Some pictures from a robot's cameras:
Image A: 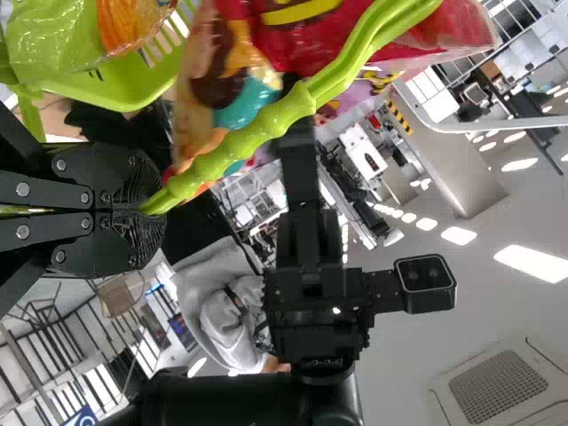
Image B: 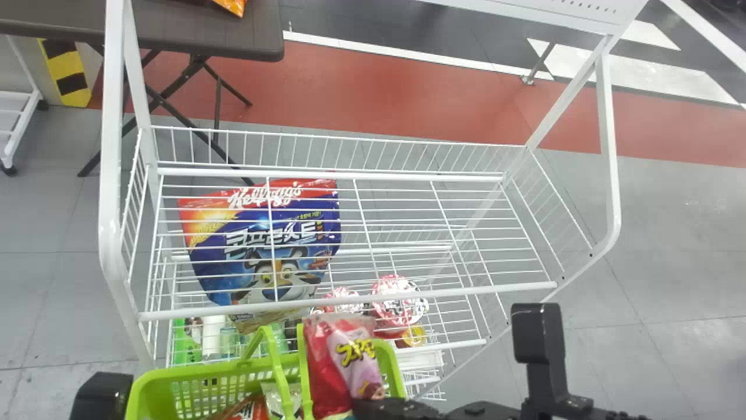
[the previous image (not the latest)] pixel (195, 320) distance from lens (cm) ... 159.5
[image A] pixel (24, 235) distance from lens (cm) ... 12.2
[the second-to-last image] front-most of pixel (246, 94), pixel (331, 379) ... pixel (246, 94)
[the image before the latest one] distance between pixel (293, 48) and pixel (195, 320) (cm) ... 158.9
